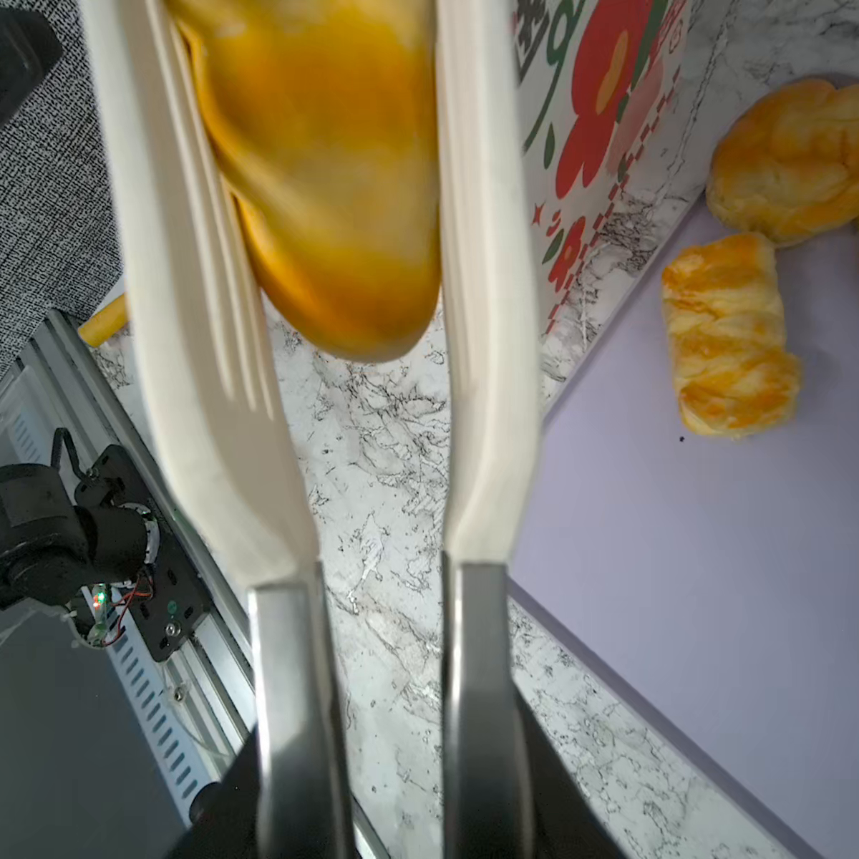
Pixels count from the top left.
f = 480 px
1. To push the golden roll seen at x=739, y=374 off the farther of the photo's left and right edges, which side of it do I poke, left or right?
A) right
B) left
A
2. Does the lilac tray seen at x=834, y=618 come after or before the image centre in a right-to-left scan?
A) after
B) before
B
3. Someone sees this photo directly on a screen. Which half, right or left, should they look at to find the golden roll?
A) left
B) right
B
